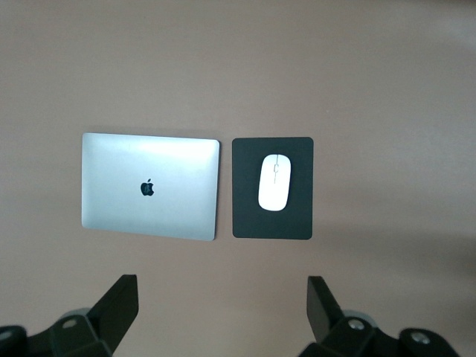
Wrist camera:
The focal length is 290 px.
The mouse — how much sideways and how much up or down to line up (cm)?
7.9 cm to the right, then 3.3 cm up
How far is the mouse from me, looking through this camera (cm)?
57.3 cm
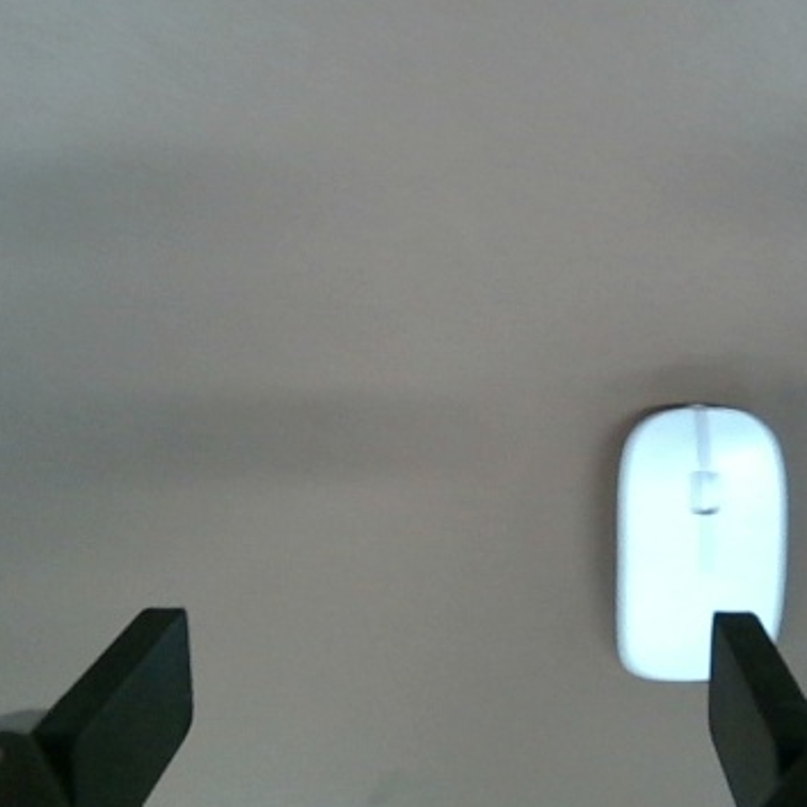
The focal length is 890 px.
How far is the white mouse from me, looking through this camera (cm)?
30.5 cm
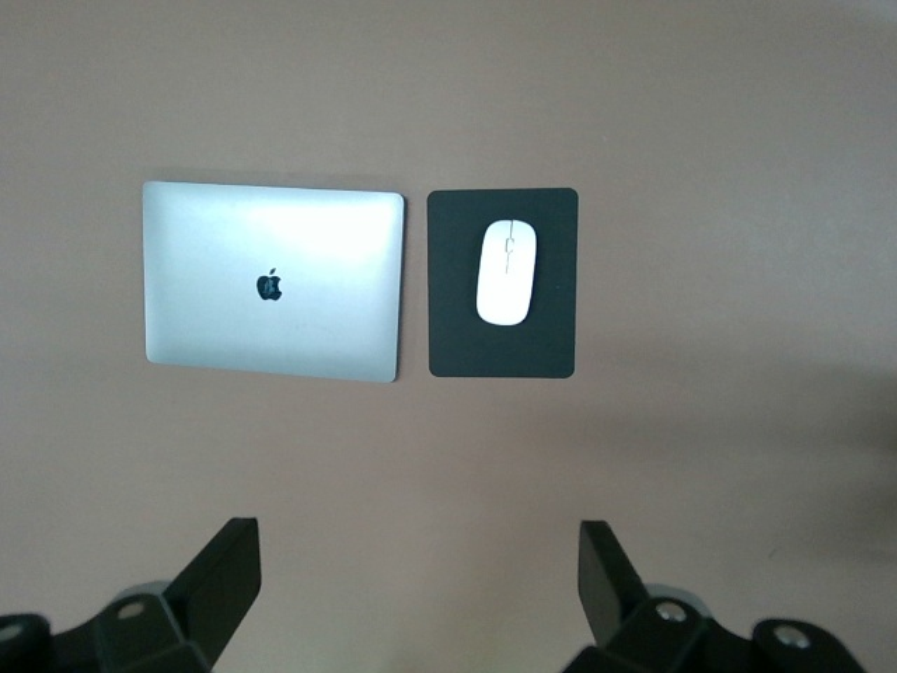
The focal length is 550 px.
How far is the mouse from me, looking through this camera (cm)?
58.8 cm
